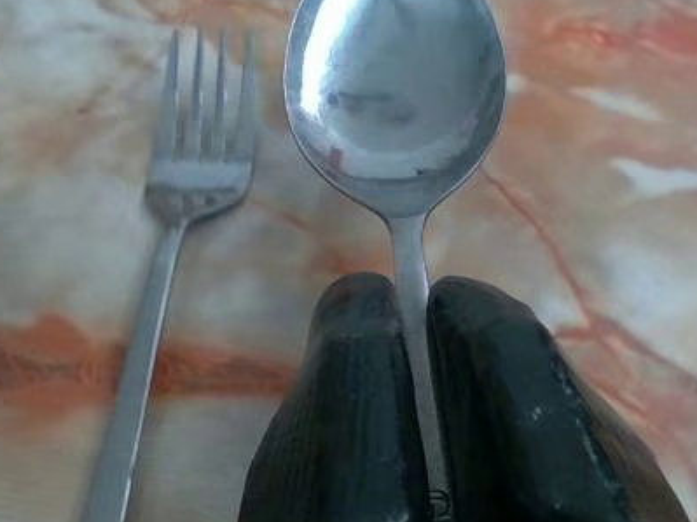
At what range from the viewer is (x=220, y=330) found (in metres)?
0.131

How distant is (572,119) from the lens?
0.570ft

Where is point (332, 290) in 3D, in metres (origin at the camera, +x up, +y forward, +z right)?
(-0.005, 0.109, -0.003)

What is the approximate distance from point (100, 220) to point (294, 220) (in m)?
0.042

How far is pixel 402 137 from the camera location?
130 mm

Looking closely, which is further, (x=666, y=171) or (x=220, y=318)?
(x=666, y=171)

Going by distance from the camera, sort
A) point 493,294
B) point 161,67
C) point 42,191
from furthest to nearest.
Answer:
point 161,67
point 42,191
point 493,294

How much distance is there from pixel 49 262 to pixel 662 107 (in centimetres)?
14.9

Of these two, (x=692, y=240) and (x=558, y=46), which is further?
(x=558, y=46)

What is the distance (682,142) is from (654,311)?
5.6cm

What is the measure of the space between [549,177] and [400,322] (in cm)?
8.3

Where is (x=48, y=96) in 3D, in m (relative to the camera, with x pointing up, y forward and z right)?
(0.042, 0.179, -0.078)

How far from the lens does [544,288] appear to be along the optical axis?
13.7 cm

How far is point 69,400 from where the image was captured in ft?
0.396

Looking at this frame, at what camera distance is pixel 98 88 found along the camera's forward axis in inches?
7.14

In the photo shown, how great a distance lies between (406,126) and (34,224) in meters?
0.082

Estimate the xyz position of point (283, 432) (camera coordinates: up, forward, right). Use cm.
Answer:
(-1.7, 7.2, -0.7)

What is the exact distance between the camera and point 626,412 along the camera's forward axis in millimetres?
119

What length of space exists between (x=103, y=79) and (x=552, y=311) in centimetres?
12.8

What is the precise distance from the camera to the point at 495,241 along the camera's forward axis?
14.5 cm

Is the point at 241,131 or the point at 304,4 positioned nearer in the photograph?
the point at 304,4

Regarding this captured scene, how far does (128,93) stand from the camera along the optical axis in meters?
0.179

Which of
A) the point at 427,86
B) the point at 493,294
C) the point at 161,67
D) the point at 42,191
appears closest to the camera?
the point at 493,294
